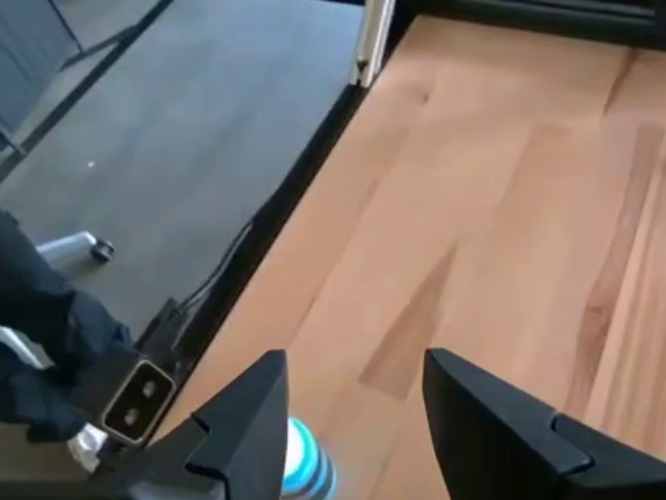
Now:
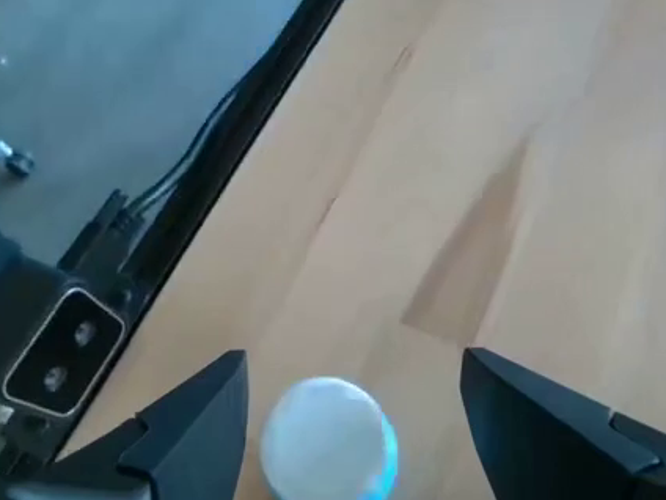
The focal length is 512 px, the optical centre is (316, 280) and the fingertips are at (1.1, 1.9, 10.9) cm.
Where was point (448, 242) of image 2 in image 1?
[394, 325]
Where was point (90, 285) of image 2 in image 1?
[153, 358]
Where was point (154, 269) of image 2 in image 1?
[194, 349]
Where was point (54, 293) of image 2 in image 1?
[132, 363]
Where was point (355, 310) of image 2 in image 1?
[327, 374]
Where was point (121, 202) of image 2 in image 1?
[174, 304]
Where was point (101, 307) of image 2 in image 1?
[160, 372]
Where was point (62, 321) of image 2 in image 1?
[136, 380]
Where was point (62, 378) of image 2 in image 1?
[135, 416]
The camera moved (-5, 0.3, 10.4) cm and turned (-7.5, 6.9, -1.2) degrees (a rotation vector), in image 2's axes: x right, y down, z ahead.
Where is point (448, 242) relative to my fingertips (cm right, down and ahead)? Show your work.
Same point in image 1: (394, 325)
Lens distortion: small
Without the rotation = (394, 325) rotated by (7.5, -6.9, 1.2) degrees = (331, 259)
Parallax in x = 331 - 448 = -117 px
Pixels from centre = 331 - 316 = 15 px
Depth = (focal length · move right - pixels from centre · move ahead) / parallax = (512 · (-5) - 15 · 10.4) / (-117) = (-2560 - 156) / (-117) = -2716 / (-117) = 23.2 cm
Right of the camera = (x - centre x) · depth / focal length = (448 - 316) · 23.2 / 512 = 6.0 cm
Down from the camera = (y - centre y) · depth / focal length = (242 - 280) · 23.2 / 512 = -1.7 cm
From the fingertips = (right, down, depth) - fingertips = (6.0, -1.7, 23.2) - (1.1, 1.9, 10.9) = (4.9, -3.6, 12.3) cm
Would the fingertips close on that exact spot? no
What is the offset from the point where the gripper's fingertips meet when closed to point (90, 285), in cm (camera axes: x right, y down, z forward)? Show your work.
Same point in image 1: (153, 358)
Lens distortion: small
Without the rotation = (153, 358) rotated by (7.5, -6.9, 1.2) degrees = (83, 288)
Parallax in x = 83 - 90 = -7 px, too small to triangulate
Depth by eye ≈ 18.6 cm
Right of the camera = (x - centre x) · depth / focal length = (90 - 316) · 18.6 / 512 = -8.2 cm
Down from the camera = (y - centre y) · depth / focal length = (285 - 280) · 18.6 / 512 = 0.2 cm
From the fingertips = (right, down, depth) - fingertips = (-8.2, 0.2, 18.6) - (1.1, 1.9, 10.9) = (-9.3, -1.7, 7.7) cm
Would the fingertips close on that exact spot? no
